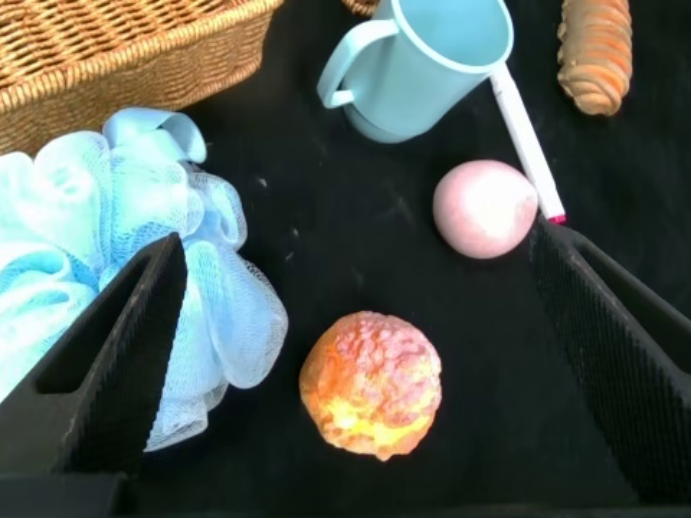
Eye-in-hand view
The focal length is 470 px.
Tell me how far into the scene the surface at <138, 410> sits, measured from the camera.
The surface at <138, 410> sits about 9.0 centimetres away.
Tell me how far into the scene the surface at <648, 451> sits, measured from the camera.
The surface at <648, 451> sits about 8.3 centimetres away.
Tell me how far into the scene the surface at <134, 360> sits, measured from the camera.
The surface at <134, 360> sits about 8.9 centimetres away.
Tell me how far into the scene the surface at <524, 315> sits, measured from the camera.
The surface at <524, 315> sits about 33.5 centimetres away.
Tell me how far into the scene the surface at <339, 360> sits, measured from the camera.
The surface at <339, 360> sits about 23.4 centimetres away.
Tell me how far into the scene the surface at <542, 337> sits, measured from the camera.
The surface at <542, 337> sits about 33.5 centimetres away.
